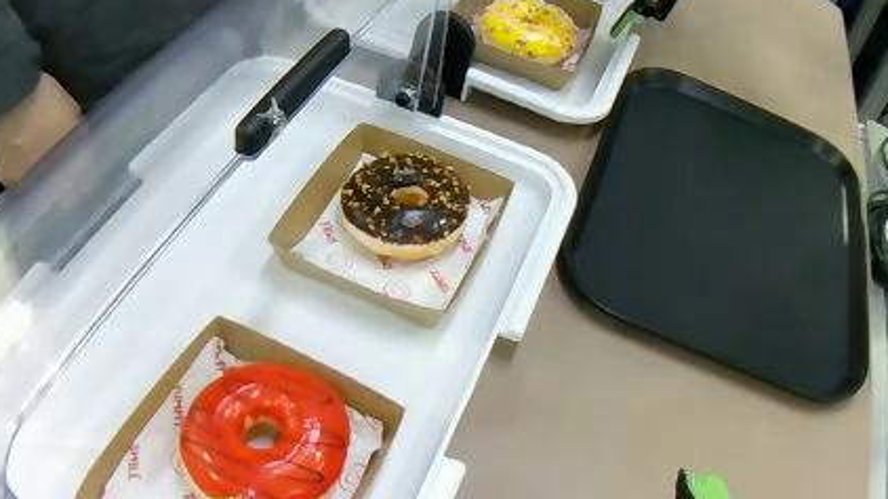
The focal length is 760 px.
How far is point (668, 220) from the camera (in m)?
0.616
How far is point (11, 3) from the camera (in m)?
0.504
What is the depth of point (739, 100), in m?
0.731
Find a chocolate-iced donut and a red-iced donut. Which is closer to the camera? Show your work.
Chocolate-iced donut: at (405, 201), depth ≈ 55.0 cm
Red-iced donut: at (283, 401), depth ≈ 42.0 cm
Compare the depths: 42.0 < 55.0
Closer to the camera: red-iced donut
